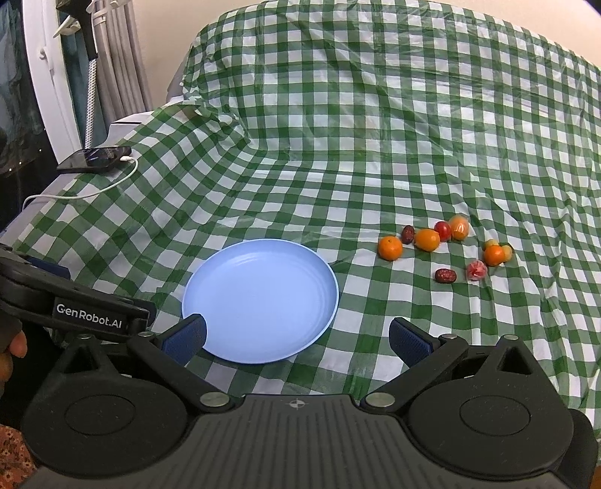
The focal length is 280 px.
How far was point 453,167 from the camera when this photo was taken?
541 millimetres

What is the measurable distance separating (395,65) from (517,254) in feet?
1.610

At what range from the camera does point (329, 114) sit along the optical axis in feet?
2.010

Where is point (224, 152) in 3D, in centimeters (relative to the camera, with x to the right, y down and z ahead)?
(-17.6, -23.4, 62.3)

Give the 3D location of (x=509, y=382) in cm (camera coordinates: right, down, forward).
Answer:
(5.4, 3.4, 5.1)

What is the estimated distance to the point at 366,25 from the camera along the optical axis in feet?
1.623

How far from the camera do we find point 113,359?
7.2cm

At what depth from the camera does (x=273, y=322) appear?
0.337 m

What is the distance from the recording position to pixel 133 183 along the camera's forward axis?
0.408 metres

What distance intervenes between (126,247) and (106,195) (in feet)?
0.305

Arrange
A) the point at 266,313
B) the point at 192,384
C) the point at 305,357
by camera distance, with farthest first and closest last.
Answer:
the point at 266,313 → the point at 305,357 → the point at 192,384

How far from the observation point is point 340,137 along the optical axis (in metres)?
0.617

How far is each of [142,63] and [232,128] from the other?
0.681 metres

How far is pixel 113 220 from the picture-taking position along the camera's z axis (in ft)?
1.166

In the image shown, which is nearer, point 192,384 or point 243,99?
point 192,384

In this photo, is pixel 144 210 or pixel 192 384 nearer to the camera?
pixel 192 384

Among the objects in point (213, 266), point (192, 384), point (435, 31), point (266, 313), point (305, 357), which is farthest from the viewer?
point (435, 31)

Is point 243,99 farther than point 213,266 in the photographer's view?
Yes

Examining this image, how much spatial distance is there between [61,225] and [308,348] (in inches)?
14.59

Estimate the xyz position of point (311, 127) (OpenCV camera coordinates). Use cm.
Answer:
(3.0, -29.4, 62.7)

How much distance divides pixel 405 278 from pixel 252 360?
0.769ft

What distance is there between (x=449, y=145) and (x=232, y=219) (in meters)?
0.514

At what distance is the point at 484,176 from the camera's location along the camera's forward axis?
0.527m
